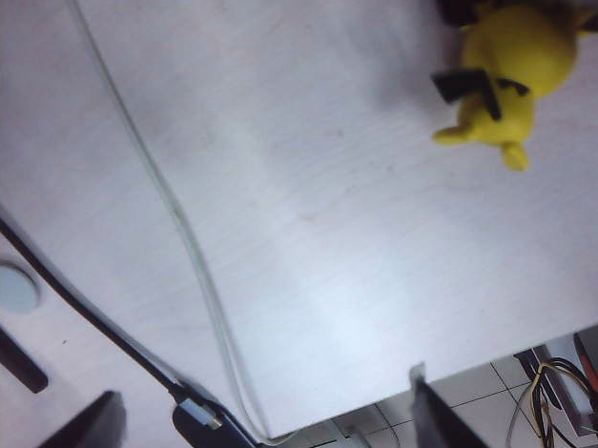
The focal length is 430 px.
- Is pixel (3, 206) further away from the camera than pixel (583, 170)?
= Yes
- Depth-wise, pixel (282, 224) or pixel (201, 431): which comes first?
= pixel (282, 224)
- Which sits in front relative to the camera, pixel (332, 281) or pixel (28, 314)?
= pixel (332, 281)
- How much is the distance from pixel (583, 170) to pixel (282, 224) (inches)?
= 5.0
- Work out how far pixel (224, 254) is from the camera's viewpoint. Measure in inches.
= 8.6
